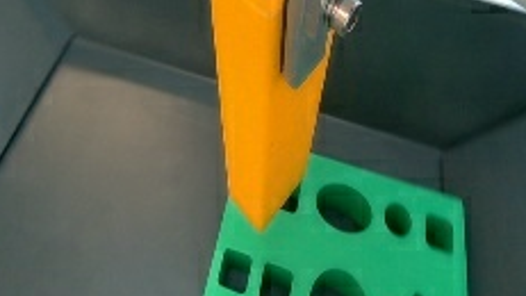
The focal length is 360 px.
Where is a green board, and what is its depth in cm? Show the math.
Position in the image: (358, 283)
Edges: (210, 275), (465, 275)
Span in pixels = 465 - 210 = 255 px
Physical span ≈ 23.6 cm
Depth = focal length × physical span / span in pixels = 360 × 23.6 / 255 = 33.3 cm
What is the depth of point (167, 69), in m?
0.495
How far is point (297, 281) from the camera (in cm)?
32.5
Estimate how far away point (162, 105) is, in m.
0.470
